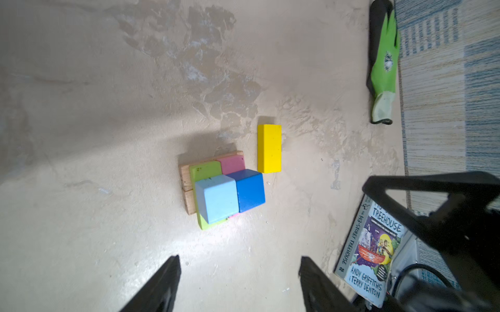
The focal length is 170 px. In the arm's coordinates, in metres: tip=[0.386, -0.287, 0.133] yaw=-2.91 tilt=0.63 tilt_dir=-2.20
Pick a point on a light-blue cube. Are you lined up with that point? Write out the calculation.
Light-blue cube: pixel (216, 189)
Spot straight below the gripper: (201, 209)
Offset right in the picture ≈ 0.011 m
Offset up in the picture ≈ 0.016 m
Picture right, in the arm's axes = (cos(yaw), sin(yaw)) = (cos(-2.91), sin(-2.91)) = (-0.973, -0.230)
Picture up, in the arm's axes = (-sin(yaw), cos(yaw)) = (0.230, -0.973)
Move = offset right × picture right + offset up × picture up = 0.011 × (-0.973, -0.230) + 0.016 × (0.230, -0.973) = (-0.007, -0.018) m
Goal = tip + move = (0.386, -0.287) + (-0.007, -0.018) = (0.379, -0.305) m
Length of the move = √((-0.007)² + (-0.018)²) = 0.019 m
Lined up (within 0.02 m)? 0.019 < 0.02, so yes
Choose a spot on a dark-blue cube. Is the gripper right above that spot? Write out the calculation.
Dark-blue cube: pixel (249, 179)
Spot straight below the gripper: (201, 209)
Offset right in the picture ≈ 0.044 m
Offset up in the picture ≈ 0.020 m
Picture right, in the arm's axes = (cos(yaw), sin(yaw)) = (cos(-2.91), sin(-2.91)) = (-0.973, -0.230)
Picture up, in the arm's axes = (-sin(yaw), cos(yaw)) = (0.230, -0.973)
Move = offset right × picture right + offset up × picture up = 0.044 × (-0.973, -0.230) + 0.020 × (0.230, -0.973) = (-0.038, -0.030) m
Goal = tip + move = (0.386, -0.287) + (-0.038, -0.030) = (0.348, -0.317) m
Length of the move = √((-0.038)² + (-0.030)²) = 0.048 m
Lined up (within 0.02 m)? 0.048 ≥ 0.02, so no
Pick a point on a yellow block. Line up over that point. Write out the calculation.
Yellow block: pixel (268, 131)
Spot straight below the gripper: (201, 209)
Offset right in the picture ≈ 0.102 m
Offset up in the picture ≈ 0.064 m
Picture right, in the arm's axes = (cos(yaw), sin(yaw)) = (cos(-2.91), sin(-2.91)) = (-0.973, -0.230)
Picture up, in the arm's axes = (-sin(yaw), cos(yaw)) = (0.230, -0.973)
Move = offset right × picture right + offset up × picture up = 0.102 × (-0.973, -0.230) + 0.064 × (0.230, -0.973) = (-0.085, -0.086) m
Goal = tip + move = (0.386, -0.287) + (-0.085, -0.086) = (0.301, -0.373) m
Length of the move = √((-0.085)² + (-0.086)²) = 0.121 m
Lined up before moving (within 0.02 m)? 0.121 ≥ 0.02, so no
